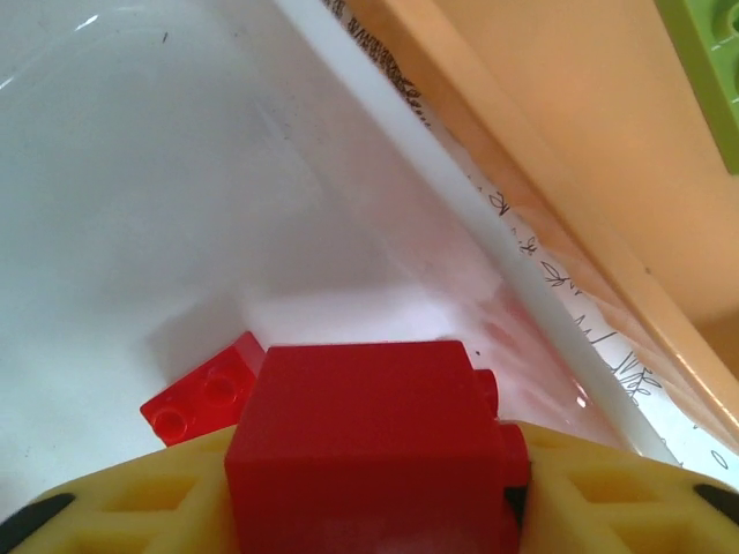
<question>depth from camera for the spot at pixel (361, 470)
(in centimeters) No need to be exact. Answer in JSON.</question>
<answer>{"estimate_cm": 6}</answer>
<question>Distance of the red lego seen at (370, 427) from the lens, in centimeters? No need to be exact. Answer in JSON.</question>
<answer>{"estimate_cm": 7}</answer>
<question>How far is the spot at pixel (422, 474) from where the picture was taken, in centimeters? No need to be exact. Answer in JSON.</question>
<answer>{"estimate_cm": 6}</answer>
